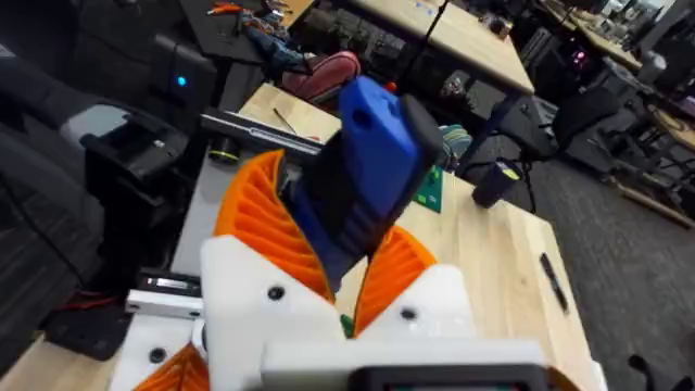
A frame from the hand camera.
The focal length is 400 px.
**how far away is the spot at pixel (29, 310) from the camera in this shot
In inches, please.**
About 41.2 in

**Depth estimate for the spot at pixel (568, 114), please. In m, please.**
About 2.418 m

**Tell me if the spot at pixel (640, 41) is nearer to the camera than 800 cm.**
Yes

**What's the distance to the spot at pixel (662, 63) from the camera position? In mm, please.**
About 3275 mm

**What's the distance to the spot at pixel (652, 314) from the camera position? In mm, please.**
About 2307 mm

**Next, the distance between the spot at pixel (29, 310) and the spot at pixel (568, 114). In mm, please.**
About 2679 mm

